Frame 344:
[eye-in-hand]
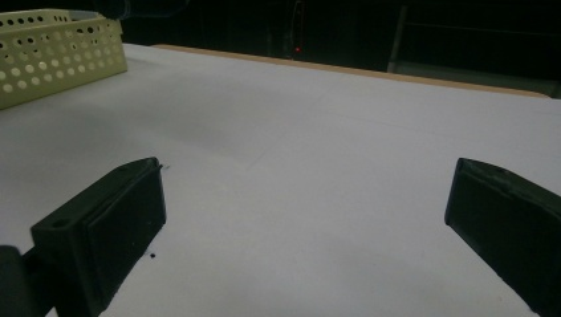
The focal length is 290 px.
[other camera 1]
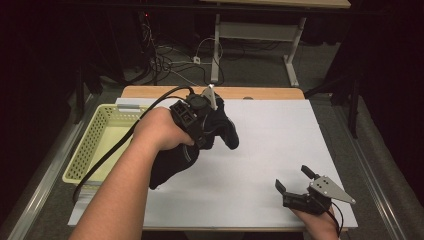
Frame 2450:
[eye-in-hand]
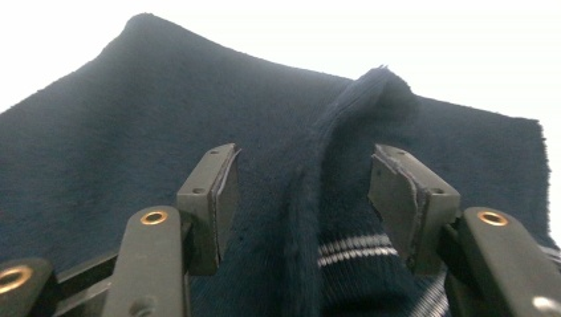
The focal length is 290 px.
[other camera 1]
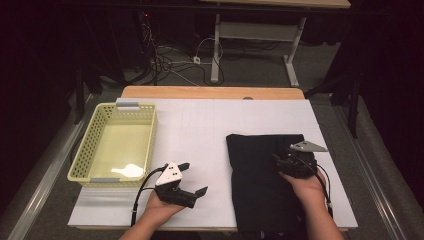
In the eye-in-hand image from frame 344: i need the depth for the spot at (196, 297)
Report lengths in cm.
Looks like 14.5 cm.
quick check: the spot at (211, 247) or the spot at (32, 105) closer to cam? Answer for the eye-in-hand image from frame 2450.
That's the spot at (211, 247).
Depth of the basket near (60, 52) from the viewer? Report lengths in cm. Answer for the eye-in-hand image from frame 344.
Around 37.9 cm.
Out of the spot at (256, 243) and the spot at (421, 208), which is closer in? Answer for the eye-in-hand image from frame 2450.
Closer: the spot at (421, 208)
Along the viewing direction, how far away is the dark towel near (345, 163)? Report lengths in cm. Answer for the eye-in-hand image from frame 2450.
12.7 cm or so.
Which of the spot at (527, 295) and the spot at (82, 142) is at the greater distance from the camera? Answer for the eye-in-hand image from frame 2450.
Probably the spot at (82, 142).
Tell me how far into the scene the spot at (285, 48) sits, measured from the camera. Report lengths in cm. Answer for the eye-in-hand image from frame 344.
Roughly 196.5 cm.
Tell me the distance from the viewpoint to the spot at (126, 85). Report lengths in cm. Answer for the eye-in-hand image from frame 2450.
The spot at (126, 85) sits about 16.3 cm away.
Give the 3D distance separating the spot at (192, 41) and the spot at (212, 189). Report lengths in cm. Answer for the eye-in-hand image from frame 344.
It's about 146.7 cm.
